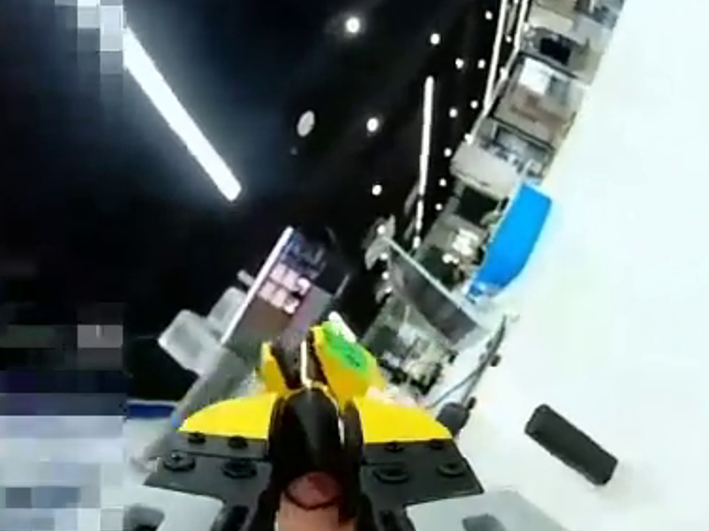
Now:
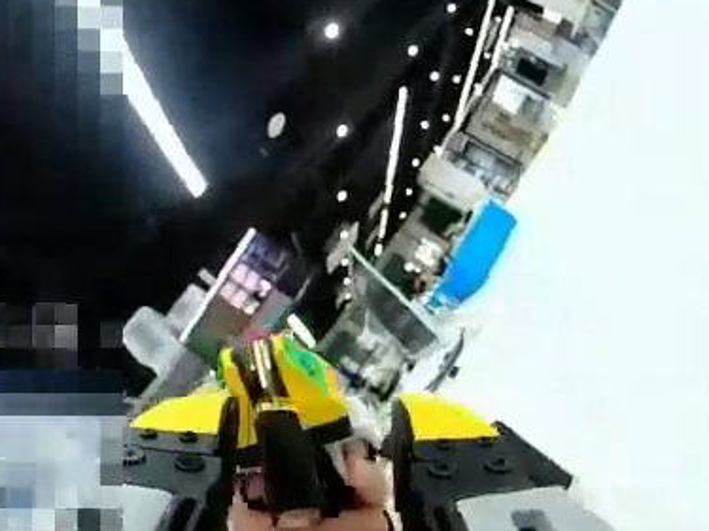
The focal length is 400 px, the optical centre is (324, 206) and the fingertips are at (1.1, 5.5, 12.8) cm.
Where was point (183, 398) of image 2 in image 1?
[229, 401]
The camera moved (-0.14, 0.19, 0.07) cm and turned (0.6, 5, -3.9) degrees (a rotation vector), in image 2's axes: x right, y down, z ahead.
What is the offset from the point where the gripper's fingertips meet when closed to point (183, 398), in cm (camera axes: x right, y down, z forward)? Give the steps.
Same point in image 1: (229, 401)
Lens distortion: too large to triangulate
Depth ≈ 9.9 cm
Right of the camera ≈ -4.0 cm
Down from the camera ≈ 5.4 cm
From the fingertips = (right, down, depth) − fingertips = (-4.0, 5.4, 9.9) − (1.1, 5.5, 12.8) = (-5.1, -0.1, -2.9) cm
Would closing now pinch that exact spot? no
